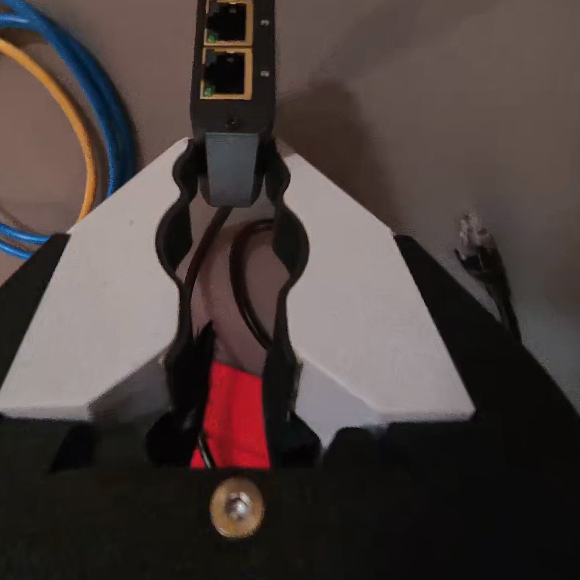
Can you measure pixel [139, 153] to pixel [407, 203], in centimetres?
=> ~12.9 centimetres
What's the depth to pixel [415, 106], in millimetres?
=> The depth is 170 millimetres.
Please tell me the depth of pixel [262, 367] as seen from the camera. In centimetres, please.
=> Maybe 32.4 centimetres.
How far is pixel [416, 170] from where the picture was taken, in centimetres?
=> Around 19.0 centimetres.
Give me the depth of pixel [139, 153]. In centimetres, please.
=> About 21.2 centimetres.
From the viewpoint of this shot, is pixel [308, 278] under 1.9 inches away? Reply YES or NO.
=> NO
